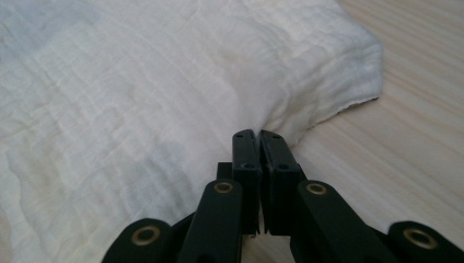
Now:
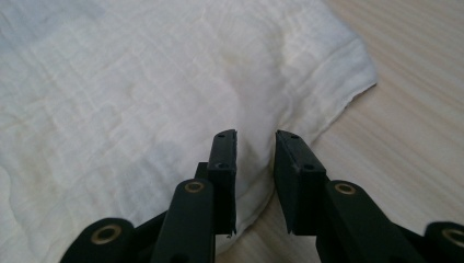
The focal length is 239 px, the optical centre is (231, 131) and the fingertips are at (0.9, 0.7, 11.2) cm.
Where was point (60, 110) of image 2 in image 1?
[65, 114]
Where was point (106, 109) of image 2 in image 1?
[109, 110]
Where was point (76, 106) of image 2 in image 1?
[80, 110]
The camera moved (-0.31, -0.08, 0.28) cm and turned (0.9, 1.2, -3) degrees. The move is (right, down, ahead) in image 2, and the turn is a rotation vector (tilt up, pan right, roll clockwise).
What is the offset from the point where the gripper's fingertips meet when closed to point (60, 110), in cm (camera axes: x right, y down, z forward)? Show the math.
Same point in image 1: (65, 114)
Lens distortion: small
Corrected for the turn = (65, 114) rotated by (-0.9, -1.2, 3) degrees = (59, 109)
Parallax in x = 59 - 60 = -1 px, too small to triangulate
Estimated depth ≈ 12.8 cm
Right of the camera = (x - centre x) × depth / focal length = (60 - 231) × 12.8 / 239 = -9.2 cm
Down from the camera = (y - centre y) × depth / focal length = (110 - 131) × 12.8 / 239 = -1.1 cm
From the fingertips = (right, down, depth) - fingertips = (-9.2, -1.1, 12.8) - (0.9, 0.7, 11.2) = (-10.1, -1.8, 1.6) cm
Between the fingers? no
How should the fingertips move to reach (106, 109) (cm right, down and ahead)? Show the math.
Same point in image 1: (109, 110)
Lens distortion: small
Corrected for the turn = (109, 110) rotated by (-0.9, -1.2, 3) degrees = (104, 107)
Parallax in x = 104 - 106 = -2 px, too small to triangulate
Estimated depth ≈ 12.8 cm
Right of the camera = (x - centre x) × depth / focal length = (106 - 231) × 12.8 / 239 = -6.7 cm
Down from the camera = (y - centre y) × depth / focal length = (109 - 131) × 12.8 / 239 = -1.2 cm
From the fingertips = (right, down, depth) - fingertips = (-6.7, -1.2, 12.8) - (0.9, 0.7, 11.2) = (-7.6, -1.9, 1.6) cm
Between the fingers? no
